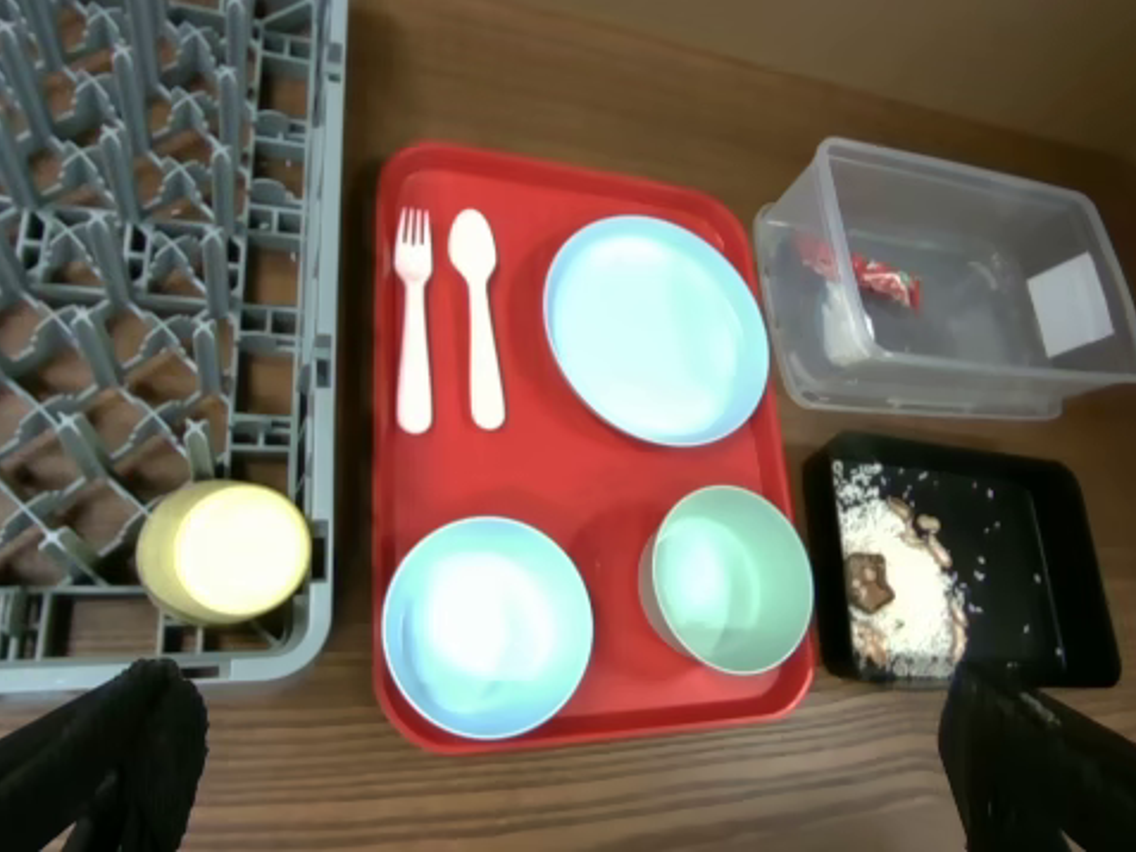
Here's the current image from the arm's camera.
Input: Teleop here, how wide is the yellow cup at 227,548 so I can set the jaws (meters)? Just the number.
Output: 0.072
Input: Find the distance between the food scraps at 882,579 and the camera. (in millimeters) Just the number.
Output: 568
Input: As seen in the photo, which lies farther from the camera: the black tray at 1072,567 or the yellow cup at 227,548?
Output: black tray
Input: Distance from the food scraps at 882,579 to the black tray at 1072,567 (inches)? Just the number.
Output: 7.8
